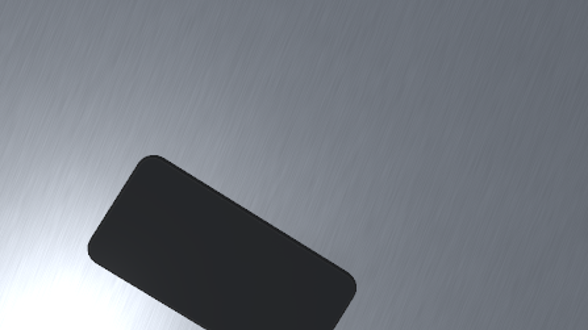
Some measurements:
**Question:** What depth would a depth sensor at the camera report for the phone at (221, 267)?
A. 32.0 cm
B. 64.4 cm
**Answer:** A. 32.0 cm

**Question:** What depth would a depth sensor at the camera report for the spot at pixel (286, 92)?
A. 141.5 cm
B. 87.2 cm
C. 33.1 cm
D. 53.7 cm
**Answer:** C. 33.1 cm

**Question:** What depth would a depth sensor at the camera report for the spot at pixel (399, 186)?
A. 33.8 cm
B. 6.4 cm
C. 19.4 cm
D. 11.1 cm
**Answer:** A. 33.8 cm

